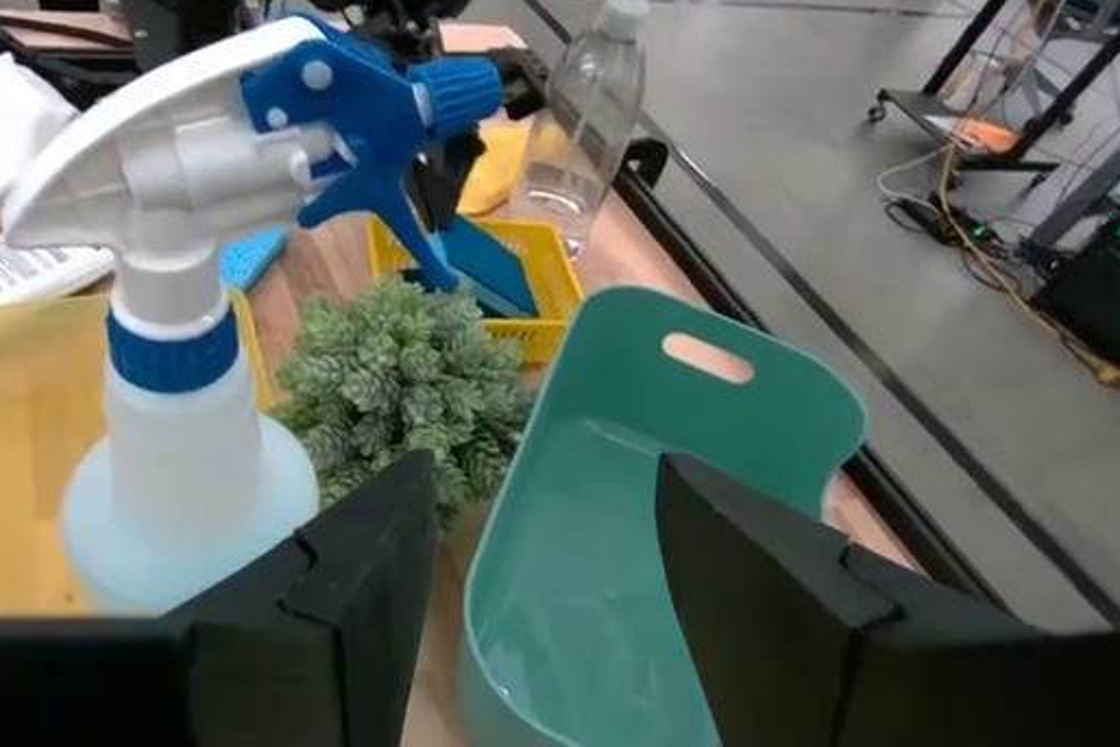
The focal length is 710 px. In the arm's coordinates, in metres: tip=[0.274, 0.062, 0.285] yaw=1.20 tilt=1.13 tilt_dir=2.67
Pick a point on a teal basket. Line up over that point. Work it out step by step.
Teal basket: at (580, 680)
Where the gripper would land: below the picture
Offset right in the picture ~ 0.107 m
Offset up in the picture ~ 0.083 m
Picture right, in the arm's axes = (cos(yaw), sin(yaw)) = (cos(1.20), sin(1.20)) = (0.362, 0.932)
Picture up, in the arm's axes = (-sin(yaw), cos(yaw)) = (-0.932, 0.362)
Move = offset right * picture right + offset up * picture up = 0.107 * (0.362, 0.932) + 0.083 * (-0.932, 0.362) = (-0.039, 0.130) m
New position = tip + move = (0.274, 0.062) + (-0.039, 0.130) = (0.235, 0.192) m
Distance to move = sqrt((-0.039)**2 + 0.130**2) = 0.136 m
Lined up before moving (within 0.02 m)? 0.136 >= 0.02, so no
